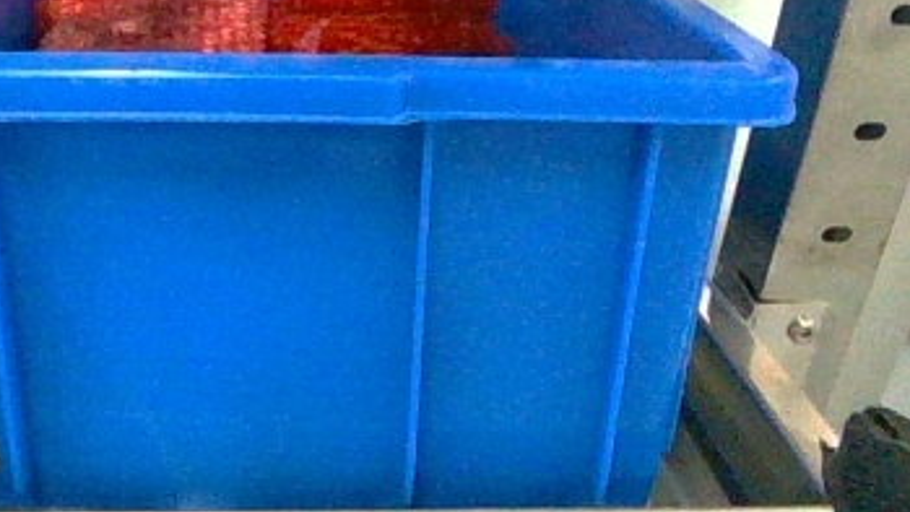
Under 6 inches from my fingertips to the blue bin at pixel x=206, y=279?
No
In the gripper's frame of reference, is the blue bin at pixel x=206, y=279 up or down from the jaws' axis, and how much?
4.5 inches down
